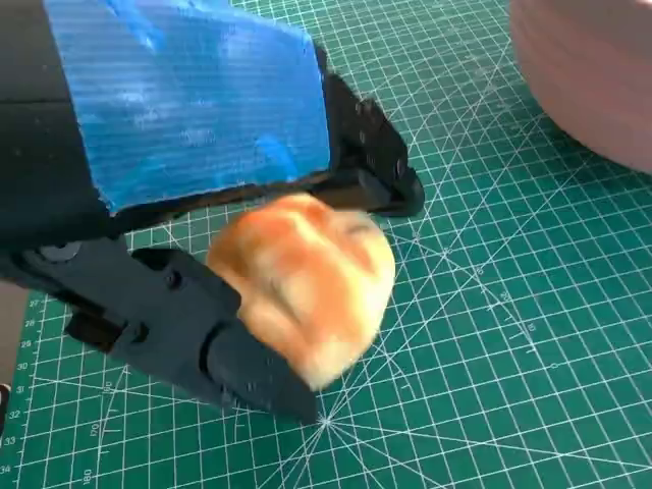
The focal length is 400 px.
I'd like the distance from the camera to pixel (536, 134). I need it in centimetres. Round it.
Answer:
21 centimetres
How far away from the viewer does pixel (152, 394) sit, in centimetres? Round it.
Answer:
16 centimetres
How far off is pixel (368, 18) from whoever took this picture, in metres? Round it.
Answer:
0.28 metres
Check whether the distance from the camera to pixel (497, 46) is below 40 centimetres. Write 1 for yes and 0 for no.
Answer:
1
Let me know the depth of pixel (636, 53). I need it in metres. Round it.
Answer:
0.12 metres
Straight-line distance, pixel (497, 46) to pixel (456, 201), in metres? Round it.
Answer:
0.13 metres
